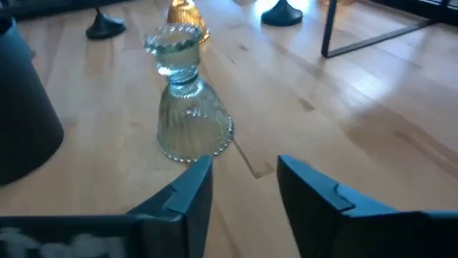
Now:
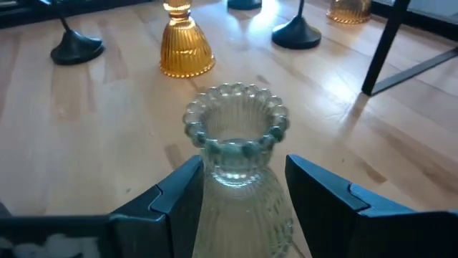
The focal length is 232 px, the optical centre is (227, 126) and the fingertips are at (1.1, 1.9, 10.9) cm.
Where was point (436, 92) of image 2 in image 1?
[389, 56]
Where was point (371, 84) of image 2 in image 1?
[327, 48]
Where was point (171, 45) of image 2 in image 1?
[173, 21]
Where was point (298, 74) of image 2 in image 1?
[275, 44]
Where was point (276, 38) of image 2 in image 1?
[264, 17]
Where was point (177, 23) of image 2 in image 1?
[178, 4]
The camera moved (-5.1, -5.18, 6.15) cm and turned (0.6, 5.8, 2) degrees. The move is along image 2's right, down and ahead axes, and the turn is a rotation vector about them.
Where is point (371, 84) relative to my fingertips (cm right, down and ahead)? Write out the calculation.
In image 1: (327, 48)
Lens distortion: small
Without the rotation = (327, 48) rotated by (-0.6, -5.8, -2) degrees = (297, 51)
Disparity in x = 297 - 371 = -74 px
Pixels from centre = 297 - 227 = 70 px
Depth = (focal length · move right - pixels from centre · move ahead) / disparity = (232 · (-5.1) - 70 · 6.15) / (-74) = (-1183.2 - 430.5) / (-74) = -1613.7 / (-74) = 21.8 cm
Right of the camera ≈ 13.7 cm
Down from the camera ≈ -4.0 cm
Offset = (right, down, depth) - fingertips = (13.7, -4.0, 21.8) - (1.1, 1.9, 10.9) = (12.6, -5.9, 10.9) cm
If I closed now, would that point be between the fingertips? no
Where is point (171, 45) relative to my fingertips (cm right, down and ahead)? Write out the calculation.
In image 1: (173, 21)
Lens distortion: small
Without the rotation = (173, 21) rotated by (-0.6, -5.8, -2) degrees = (144, 23)
Disparity in x = 144 - 171 = -27 px
Pixels from centre = 144 - 227 = -83 px
Depth = (focal length · move right - pixels from centre · move ahead) / disparity = (232 · (-5.1) - (-83) · 6.15) / (-27) = (-1183.2 - (-510.45)) / (-27) = -672.75 / (-27) = 24.9 cm
Right of the camera = (x - centre x) · depth / focal length = (171 - 227) · 24.9 / 232 = -6.0 cm
Down from the camera = (y - centre y) · depth / focal length = (45 - 126) · 24.9 / 232 = -8.7 cm
Offset = (right, down, depth) - fingertips = (-6.0, -8.7, 24.9) - (1.1, 1.9, 10.9) = (-7.1, -10.6, 14.0) cm
If I closed now, would that point be between the fingertips? no
